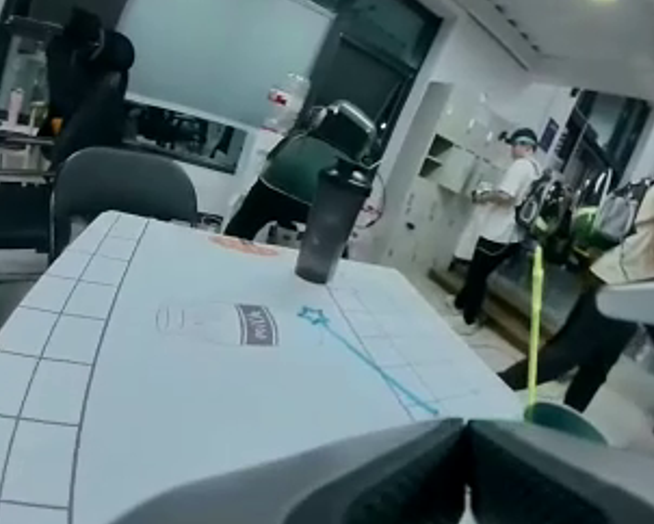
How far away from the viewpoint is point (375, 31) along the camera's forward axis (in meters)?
2.783

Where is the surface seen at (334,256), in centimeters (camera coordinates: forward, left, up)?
(58.2, -1.2, 0.9)

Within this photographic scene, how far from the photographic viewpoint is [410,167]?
2.827 metres

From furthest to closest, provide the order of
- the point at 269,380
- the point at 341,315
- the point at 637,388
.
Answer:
the point at 637,388
the point at 341,315
the point at 269,380

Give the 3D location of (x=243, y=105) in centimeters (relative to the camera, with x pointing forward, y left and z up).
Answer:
(285.5, 78.5, 133.5)

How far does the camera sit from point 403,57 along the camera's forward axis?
2.967m

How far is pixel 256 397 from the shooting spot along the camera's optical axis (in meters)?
0.323

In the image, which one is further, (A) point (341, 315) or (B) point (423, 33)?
(B) point (423, 33)

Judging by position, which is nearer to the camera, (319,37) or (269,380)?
(269,380)

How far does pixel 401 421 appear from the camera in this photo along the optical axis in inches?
12.96

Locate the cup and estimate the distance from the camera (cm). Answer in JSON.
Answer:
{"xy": [566, 414], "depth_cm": 19.4}

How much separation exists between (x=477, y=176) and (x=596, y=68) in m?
1.768

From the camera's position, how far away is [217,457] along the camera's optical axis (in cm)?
25.2

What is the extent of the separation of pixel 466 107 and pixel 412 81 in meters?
0.760

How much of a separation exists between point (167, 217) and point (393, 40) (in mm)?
2886

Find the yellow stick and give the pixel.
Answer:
(535, 319)

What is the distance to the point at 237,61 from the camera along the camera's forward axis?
8.735 ft

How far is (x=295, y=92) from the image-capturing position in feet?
7.566

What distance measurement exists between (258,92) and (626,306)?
10.412 ft
